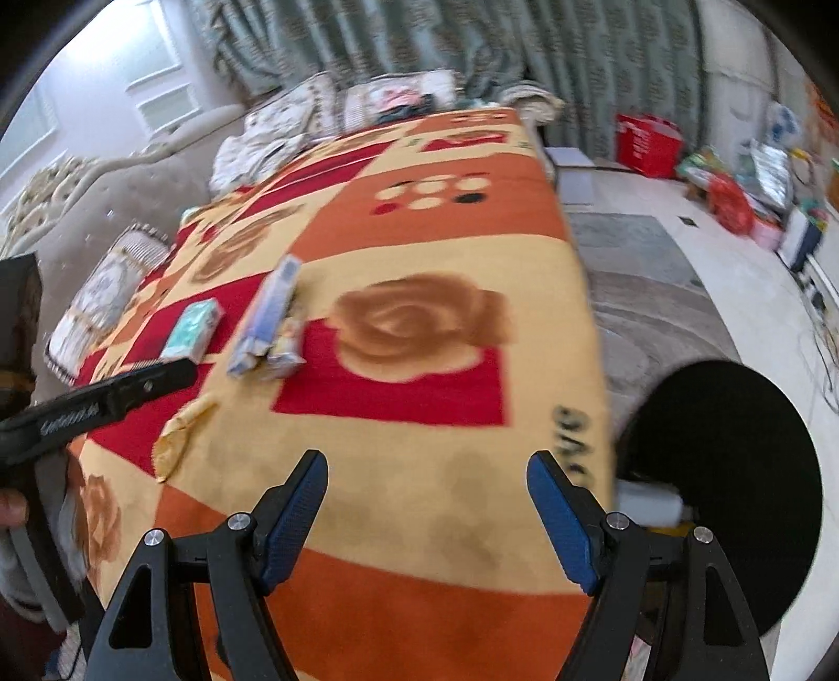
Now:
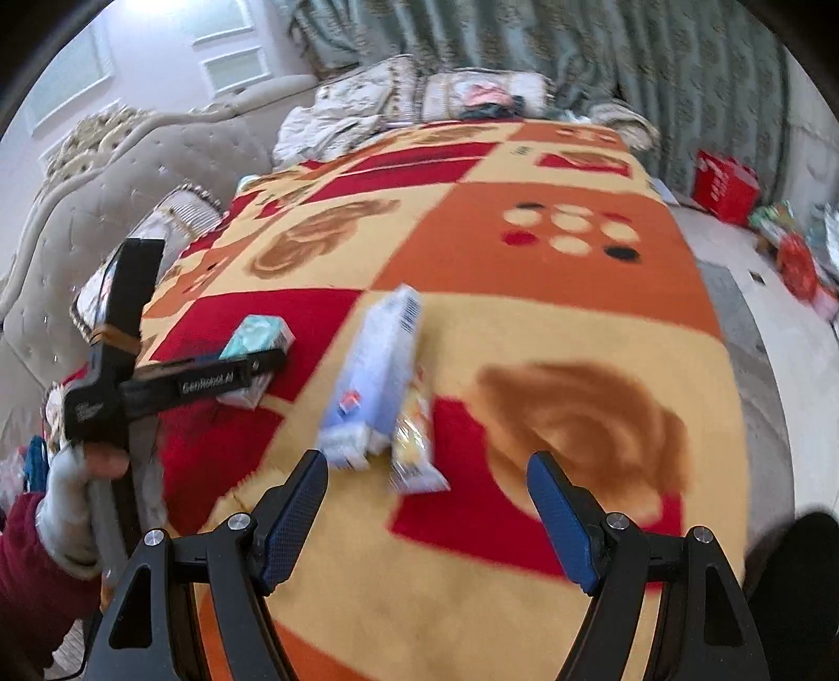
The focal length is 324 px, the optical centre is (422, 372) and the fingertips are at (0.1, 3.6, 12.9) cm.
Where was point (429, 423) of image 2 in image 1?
[297, 333]
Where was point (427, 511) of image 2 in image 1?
[294, 389]
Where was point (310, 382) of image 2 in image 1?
[232, 337]
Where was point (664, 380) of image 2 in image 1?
[488, 271]
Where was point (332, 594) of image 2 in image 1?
[228, 459]
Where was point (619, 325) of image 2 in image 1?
[454, 245]
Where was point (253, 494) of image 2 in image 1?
[188, 412]
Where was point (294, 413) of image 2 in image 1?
[221, 358]
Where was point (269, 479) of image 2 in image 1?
[202, 399]
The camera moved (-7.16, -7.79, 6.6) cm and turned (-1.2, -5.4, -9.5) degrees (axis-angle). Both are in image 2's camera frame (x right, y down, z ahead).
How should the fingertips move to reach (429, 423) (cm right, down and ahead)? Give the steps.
Same point in image 1: (297, 333)
Lens distortion: small
Corrected for the turn = (297, 333) rotated by (1.2, 5.4, 9.5) degrees = (339, 310)
Parallax in y = 310 − 423 = -113 px
Pixels from centre = 310 − 372 = -62 px
Depth = (focal length × move down − pixels from centre × move ahead) / parallax = (324 × (-7.79) − (-62) × 6.6) / (-113) = (-2523.96 − (-409.2)) / (-113) = -2114.76 / (-113) = 18.7 cm
Right of the camera = (x − centre x) × depth / focal length = (429 − 422) × 18.7 / 324 = 0.4 cm
Down from the camera = (y − centre y) × depth / focal length = (423 − 372) × 18.7 / 324 = 2.9 cm
Offset = (right, down, depth) − fingertips = (0.4, 2.9, 18.7) − (0.1, 3.6, 12.9) = (0.3, -0.7, 5.8) cm
Between the fingers? no
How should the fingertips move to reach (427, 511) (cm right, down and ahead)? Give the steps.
Same point in image 1: (294, 389)
Lens distortion: small
Corrected for the turn = (294, 389) rotated by (1.2, 5.4, 9.5) degrees = (328, 364)
Parallax in y = 364 − 511 = -147 px
Pixels from centre = 364 − 372 = -8 px
Depth = (focal length × move down − pixels from centre × move ahead) / parallax = (324 × (-7.79) − (-8) × 6.6) / (-147) = (-2523.96 − (-52.8)) / (-147) = -2471.16 / (-147) = 16.8 cm
Right of the camera ≈ 0.3 cm
Down from the camera ≈ 7.7 cm
Offset = (right, down, depth) − fingertips = (0.3, 7.7, 16.8) − (0.1, 3.6, 12.9) = (0.2, 4.1, 3.9) cm
Between the fingers? no
